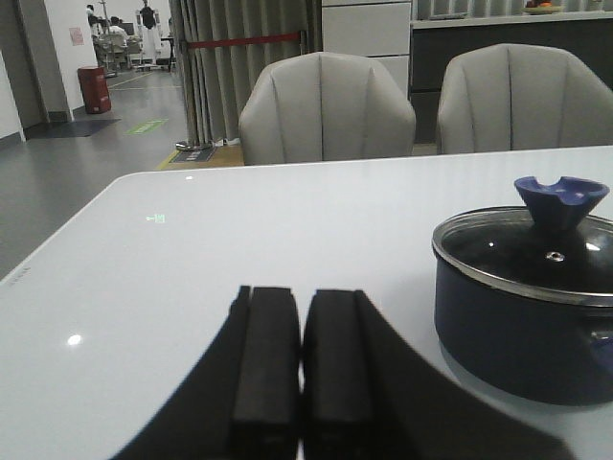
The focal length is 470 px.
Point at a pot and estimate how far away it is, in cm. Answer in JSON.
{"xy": [524, 309], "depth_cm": 30.3}
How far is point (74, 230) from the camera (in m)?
0.655
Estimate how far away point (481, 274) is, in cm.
31.9
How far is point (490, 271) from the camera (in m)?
0.319
